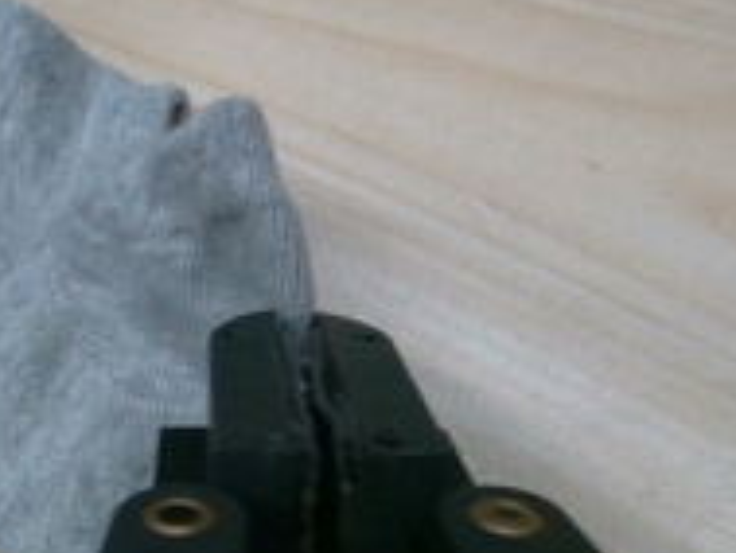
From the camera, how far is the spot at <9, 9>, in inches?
5.7
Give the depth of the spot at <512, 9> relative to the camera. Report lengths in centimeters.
15.8
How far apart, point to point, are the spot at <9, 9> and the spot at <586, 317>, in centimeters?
10.9
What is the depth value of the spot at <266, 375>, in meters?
0.083
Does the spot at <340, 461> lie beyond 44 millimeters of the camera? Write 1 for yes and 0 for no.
1
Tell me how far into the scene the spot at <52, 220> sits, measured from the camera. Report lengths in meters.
0.129
